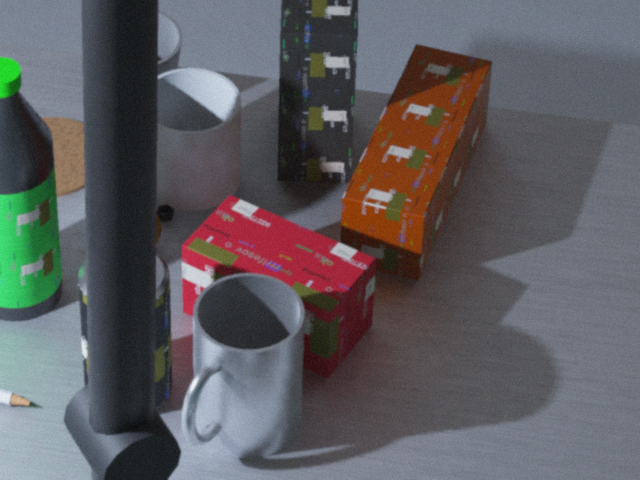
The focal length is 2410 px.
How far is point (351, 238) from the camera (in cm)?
190.0
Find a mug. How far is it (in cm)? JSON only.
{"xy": [245, 382], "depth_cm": 171.4}
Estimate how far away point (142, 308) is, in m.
1.50
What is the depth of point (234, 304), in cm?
176.6
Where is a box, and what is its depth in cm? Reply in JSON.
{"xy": [317, 90], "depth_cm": 192.0}
